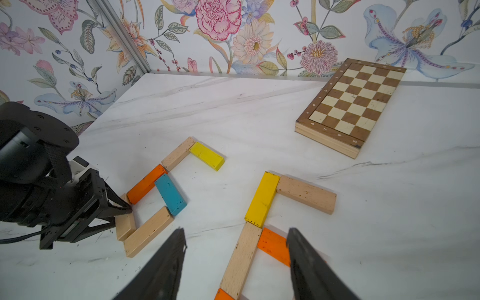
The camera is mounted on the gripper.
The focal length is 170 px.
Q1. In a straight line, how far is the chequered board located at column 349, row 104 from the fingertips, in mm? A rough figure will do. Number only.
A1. 364

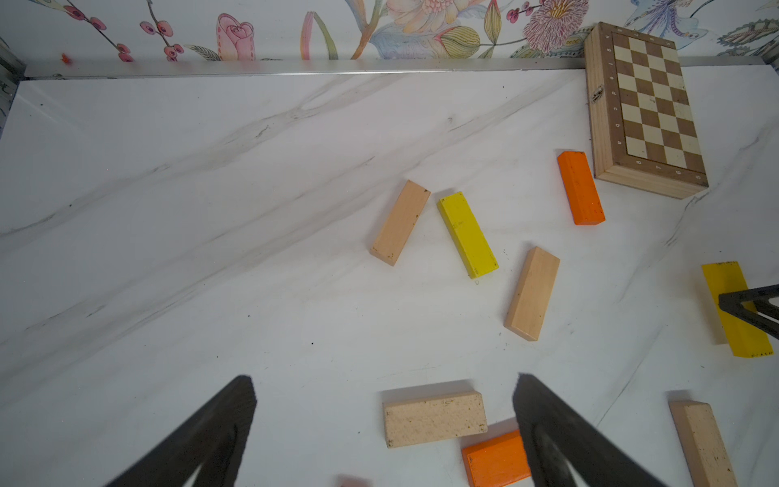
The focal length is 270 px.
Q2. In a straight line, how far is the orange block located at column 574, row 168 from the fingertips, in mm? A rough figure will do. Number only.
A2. 357

